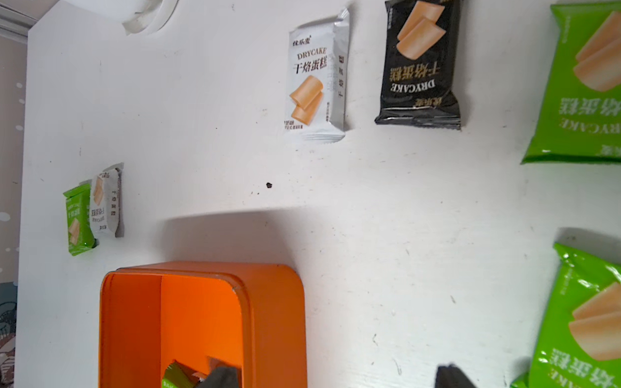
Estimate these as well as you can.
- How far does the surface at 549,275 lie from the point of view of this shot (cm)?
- 16.3 cm
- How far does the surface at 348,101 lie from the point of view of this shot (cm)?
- 23.8 cm
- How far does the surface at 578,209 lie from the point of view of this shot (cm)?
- 15.7 cm
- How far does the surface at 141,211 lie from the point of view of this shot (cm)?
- 38.8 cm
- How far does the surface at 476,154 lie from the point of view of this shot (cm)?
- 18.6 cm
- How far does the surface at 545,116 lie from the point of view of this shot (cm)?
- 15.6 cm
